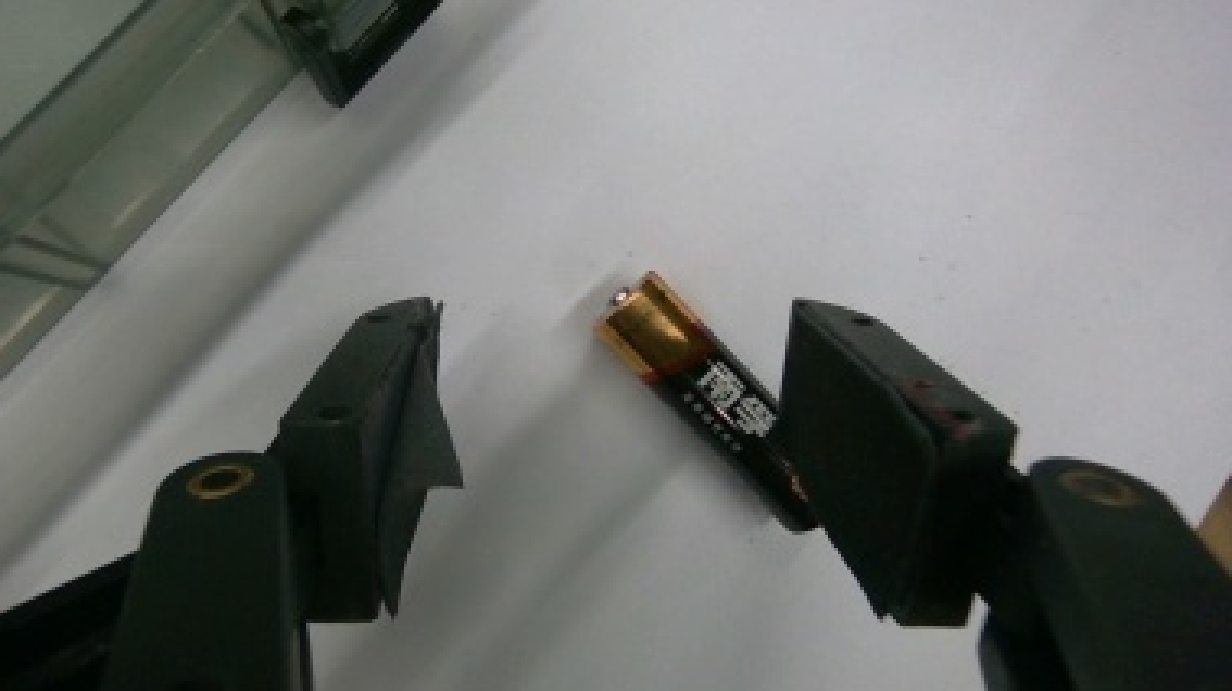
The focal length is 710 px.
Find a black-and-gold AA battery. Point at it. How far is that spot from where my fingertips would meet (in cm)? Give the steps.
Where the fingertips would meet: pixel (606, 360), depth ≈ 11.2 cm
Black-and-gold AA battery: pixel (653, 330), depth ≈ 11.2 cm
Ahead = object depth − fingertip depth = 11.2 − 11.2 = 0.0 cm
Right of the fingertips ≈ 0.7 cm
Down from the fingertips ≈ -0.5 cm
Distance = √(ahead² + right² + down²) = √(0.0² + 0.7² + (-0.5)²) = 0.9 cm
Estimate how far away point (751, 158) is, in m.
0.129
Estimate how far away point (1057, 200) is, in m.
0.137
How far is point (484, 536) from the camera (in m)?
0.116
